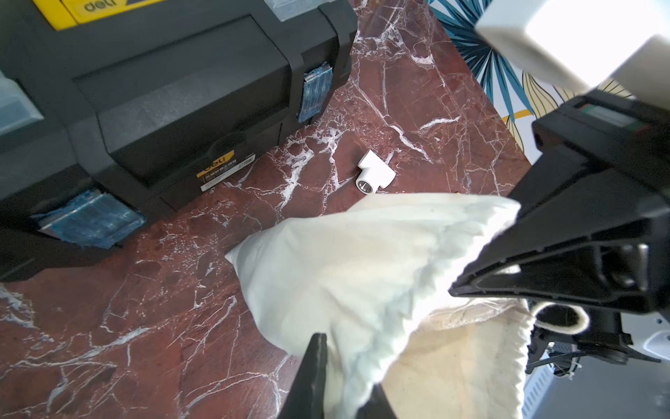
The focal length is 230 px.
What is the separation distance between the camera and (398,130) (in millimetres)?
480

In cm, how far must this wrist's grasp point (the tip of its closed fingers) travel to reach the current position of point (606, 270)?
12.1

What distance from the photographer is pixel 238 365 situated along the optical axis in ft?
0.987

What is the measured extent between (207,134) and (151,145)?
0.162 ft

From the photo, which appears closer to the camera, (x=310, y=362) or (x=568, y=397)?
(x=310, y=362)

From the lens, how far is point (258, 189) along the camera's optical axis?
0.363 m

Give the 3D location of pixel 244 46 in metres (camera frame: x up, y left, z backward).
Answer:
(0.136, 0.081, -0.210)

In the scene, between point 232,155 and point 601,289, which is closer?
point 601,289

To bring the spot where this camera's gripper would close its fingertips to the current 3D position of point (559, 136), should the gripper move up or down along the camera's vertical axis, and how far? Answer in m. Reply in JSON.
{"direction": "up", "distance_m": 0.083}

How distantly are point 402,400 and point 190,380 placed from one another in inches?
11.28

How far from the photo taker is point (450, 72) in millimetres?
578

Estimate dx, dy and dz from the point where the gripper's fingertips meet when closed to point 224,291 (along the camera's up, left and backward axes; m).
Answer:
(-0.054, 0.149, -0.221)

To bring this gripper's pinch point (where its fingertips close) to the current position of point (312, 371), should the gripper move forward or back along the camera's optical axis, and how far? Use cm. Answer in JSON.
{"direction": "back", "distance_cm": 2.5}

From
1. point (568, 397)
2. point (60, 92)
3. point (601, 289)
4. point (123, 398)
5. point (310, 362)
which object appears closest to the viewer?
point (310, 362)

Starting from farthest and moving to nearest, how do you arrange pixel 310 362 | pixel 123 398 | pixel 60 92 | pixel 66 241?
pixel 123 398
pixel 66 241
pixel 60 92
pixel 310 362

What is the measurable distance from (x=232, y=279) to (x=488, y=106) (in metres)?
0.679

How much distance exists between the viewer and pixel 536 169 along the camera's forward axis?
0.362 feet

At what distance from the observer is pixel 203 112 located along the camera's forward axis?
204 millimetres

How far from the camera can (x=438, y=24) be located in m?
0.609

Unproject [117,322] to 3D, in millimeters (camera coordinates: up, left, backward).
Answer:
(-125, 255, -275)

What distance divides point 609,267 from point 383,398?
11.5cm

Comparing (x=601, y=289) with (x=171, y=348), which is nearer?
(x=601, y=289)

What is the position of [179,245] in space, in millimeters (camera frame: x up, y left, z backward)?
(-47, 207, -312)

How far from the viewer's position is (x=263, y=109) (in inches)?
10.37

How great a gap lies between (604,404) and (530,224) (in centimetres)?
66.6

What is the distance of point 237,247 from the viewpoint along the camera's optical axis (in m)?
0.320
